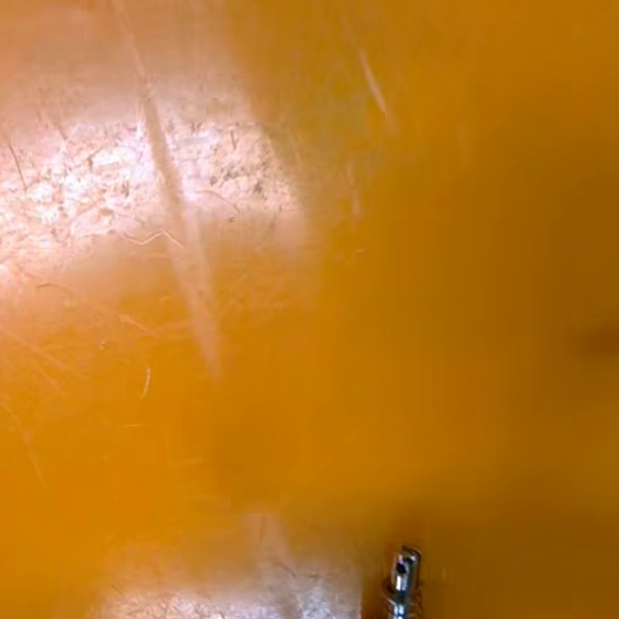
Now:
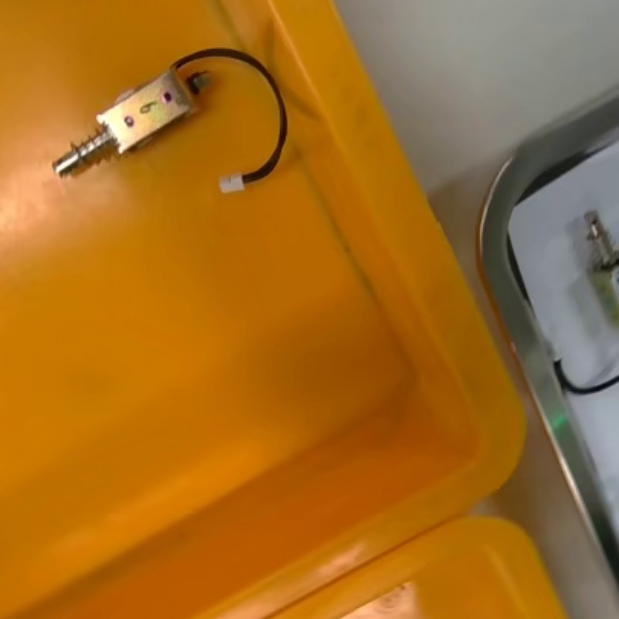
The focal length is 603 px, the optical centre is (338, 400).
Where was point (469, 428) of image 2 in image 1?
out of view
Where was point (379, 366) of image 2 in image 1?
out of view
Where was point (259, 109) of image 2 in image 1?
out of view
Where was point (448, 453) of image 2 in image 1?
out of view
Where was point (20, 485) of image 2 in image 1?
out of view
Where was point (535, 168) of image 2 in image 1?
out of view
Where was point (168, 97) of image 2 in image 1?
out of view
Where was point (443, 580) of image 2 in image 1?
out of view
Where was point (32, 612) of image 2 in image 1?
out of view
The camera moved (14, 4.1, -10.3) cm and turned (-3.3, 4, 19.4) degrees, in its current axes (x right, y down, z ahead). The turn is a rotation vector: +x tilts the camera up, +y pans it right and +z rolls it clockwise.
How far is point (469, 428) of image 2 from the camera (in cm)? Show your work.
Same point in image 1: out of view, so can't triangulate
Estimated depth ~ 20.7 cm
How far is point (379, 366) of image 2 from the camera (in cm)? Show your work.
Same point in image 1: out of view, so can't triangulate
Estimated depth ~ 25.8 cm
